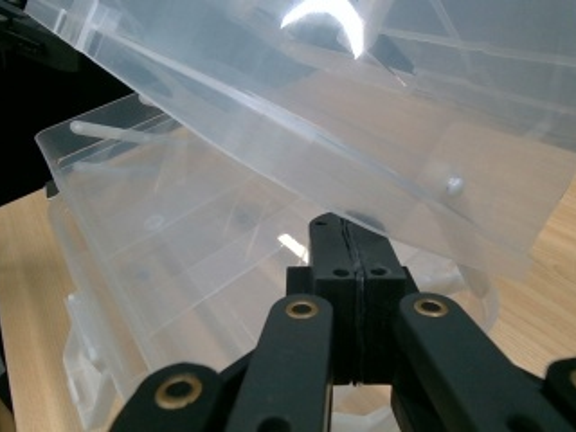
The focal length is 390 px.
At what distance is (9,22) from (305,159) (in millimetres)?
299

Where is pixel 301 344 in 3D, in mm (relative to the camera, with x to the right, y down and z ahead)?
(2, 20, 61)

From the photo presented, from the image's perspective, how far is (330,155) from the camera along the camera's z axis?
0.300ft

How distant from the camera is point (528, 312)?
29.7 centimetres

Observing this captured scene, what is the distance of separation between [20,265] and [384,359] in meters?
0.491

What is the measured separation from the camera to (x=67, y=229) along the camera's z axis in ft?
1.115

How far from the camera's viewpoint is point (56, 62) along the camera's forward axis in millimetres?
288

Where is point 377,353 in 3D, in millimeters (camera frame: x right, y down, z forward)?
(19, 29, 81)

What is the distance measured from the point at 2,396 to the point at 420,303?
17.01 inches

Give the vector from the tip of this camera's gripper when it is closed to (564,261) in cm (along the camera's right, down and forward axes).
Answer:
(22.6, 3.4, 21.5)

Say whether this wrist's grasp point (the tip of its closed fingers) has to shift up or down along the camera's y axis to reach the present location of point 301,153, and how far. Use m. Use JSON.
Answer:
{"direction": "up", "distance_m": 0.021}

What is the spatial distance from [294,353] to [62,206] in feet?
1.203

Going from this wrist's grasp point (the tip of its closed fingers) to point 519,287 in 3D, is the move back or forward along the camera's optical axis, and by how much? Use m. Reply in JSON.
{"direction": "forward", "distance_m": 0.203}

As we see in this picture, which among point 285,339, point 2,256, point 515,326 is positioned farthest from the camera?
point 2,256

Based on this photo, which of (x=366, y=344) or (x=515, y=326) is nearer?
(x=366, y=344)

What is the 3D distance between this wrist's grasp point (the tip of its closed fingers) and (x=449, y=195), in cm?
3.7

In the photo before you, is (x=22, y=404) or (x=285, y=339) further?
(x=22, y=404)

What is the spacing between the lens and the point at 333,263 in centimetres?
8.5

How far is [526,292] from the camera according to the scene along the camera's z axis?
31.0cm

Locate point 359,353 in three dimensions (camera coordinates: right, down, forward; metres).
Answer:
(0.015, 0.029, 0.082)

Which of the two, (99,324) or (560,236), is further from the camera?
(560,236)

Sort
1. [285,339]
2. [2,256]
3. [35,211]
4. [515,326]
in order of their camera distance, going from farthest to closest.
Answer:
1. [35,211]
2. [2,256]
3. [515,326]
4. [285,339]

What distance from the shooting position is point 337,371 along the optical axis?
0.082 m

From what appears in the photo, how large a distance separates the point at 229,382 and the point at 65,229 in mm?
328

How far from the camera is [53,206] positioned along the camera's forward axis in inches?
13.59

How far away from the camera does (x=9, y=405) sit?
1.165 ft
